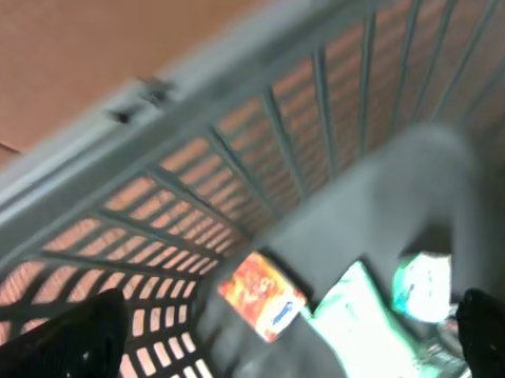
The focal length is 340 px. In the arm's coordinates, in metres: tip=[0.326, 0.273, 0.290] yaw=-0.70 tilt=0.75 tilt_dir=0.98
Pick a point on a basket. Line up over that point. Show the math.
Basket: pixel (438, 102)
Spot straight below the gripper: (313, 297)
Offset right in the picture: about 0.128 m
Offset up in the picture: about 0.189 m
Picture right, in the arm's axes = (cos(yaw), sin(yaw)) = (cos(-0.70), sin(-0.70)) = (0.765, -0.644)
Picture up, in the arm's axes = (-sin(yaw), cos(yaw)) = (0.644, 0.765)
Move = offset right * picture right + offset up * picture up = 0.128 * (0.765, -0.644) + 0.189 * (0.644, 0.765) = (0.220, 0.062) m
Goal = tip + move = (0.326, 0.273) + (0.220, 0.062) = (0.546, 0.335) m
Distance to move = sqrt(0.220^2 + 0.062^2) = 0.229 m
Already lined up (within 0.02 m)? 0.229 >= 0.02, so no
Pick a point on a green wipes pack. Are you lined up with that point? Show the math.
Green wipes pack: pixel (376, 351)
Spot straight below the gripper: (313, 297)
Offset right in the picture: about 0.056 m
Offset up in the picture: about -0.045 m
Picture right, in the arm's axes = (cos(yaw), sin(yaw)) = (cos(-0.70), sin(-0.70)) = (0.765, -0.644)
Picture up, in the arm's axes = (-sin(yaw), cos(yaw)) = (0.644, 0.765)
Move = offset right * picture right + offset up * picture up = 0.056 * (0.765, -0.644) + (-0.045) * (0.644, 0.765) = (0.014, -0.070) m
Goal = tip + move = (0.326, 0.273) + (0.014, -0.070) = (0.340, 0.203) m
Distance to move = sqrt(0.014^2 + (-0.070)^2) = 0.071 m
Lined up (within 0.02 m)? 0.071 >= 0.02, so no
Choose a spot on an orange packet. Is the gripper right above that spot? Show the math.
Orange packet: pixel (264, 298)
Spot straight below the gripper: (313, 297)
Offset right in the picture: about -0.047 m
Offset up in the picture: about -0.002 m
Picture right, in the arm's axes = (cos(yaw), sin(yaw)) = (cos(-0.70), sin(-0.70)) = (0.765, -0.644)
Picture up, in the arm's axes = (-sin(yaw), cos(yaw)) = (0.644, 0.765)
Move = offset right * picture right + offset up * picture up = -0.047 * (0.765, -0.644) + (-0.002) * (0.644, 0.765) = (-0.037, 0.029) m
Goal = tip + move = (0.326, 0.273) + (-0.037, 0.029) = (0.289, 0.302) m
Distance to move = sqrt((-0.037)^2 + 0.029^2) = 0.047 m
Lined up (within 0.02 m)? 0.047 >= 0.02, so no
